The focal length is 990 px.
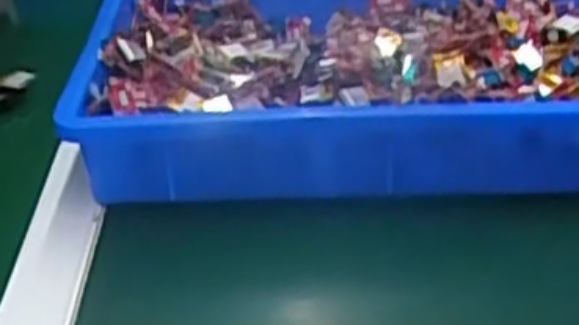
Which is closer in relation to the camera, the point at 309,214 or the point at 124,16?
the point at 309,214

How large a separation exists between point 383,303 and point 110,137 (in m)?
0.174

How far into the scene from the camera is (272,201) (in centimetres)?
56.5

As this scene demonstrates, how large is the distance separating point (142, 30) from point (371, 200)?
18.7cm

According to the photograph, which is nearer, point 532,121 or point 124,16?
point 532,121

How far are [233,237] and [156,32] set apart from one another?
6.18 inches

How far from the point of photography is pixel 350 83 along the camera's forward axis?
23.84 inches

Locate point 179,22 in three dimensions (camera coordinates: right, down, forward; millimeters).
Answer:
(-77, -98, 697)

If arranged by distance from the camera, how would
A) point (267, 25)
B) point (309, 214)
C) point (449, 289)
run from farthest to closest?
1. point (267, 25)
2. point (309, 214)
3. point (449, 289)

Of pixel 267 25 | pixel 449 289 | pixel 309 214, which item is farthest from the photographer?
pixel 267 25

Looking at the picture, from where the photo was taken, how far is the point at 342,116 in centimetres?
53.5

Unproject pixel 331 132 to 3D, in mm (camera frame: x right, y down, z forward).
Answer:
(23, -16, 538)

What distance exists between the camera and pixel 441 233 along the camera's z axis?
0.553m

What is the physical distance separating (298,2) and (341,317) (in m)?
0.299

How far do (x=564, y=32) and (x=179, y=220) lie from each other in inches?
10.66

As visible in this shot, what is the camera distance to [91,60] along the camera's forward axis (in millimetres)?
614

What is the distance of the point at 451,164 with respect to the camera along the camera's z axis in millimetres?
559

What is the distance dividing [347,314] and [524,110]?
14.9 cm

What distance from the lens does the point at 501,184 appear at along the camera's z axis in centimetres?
56.7

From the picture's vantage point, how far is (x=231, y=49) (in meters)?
0.658

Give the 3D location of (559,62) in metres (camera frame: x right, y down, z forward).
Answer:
(0.163, -0.061, 0.603)

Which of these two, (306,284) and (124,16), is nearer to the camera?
(306,284)

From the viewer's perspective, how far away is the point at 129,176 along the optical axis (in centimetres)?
55.8
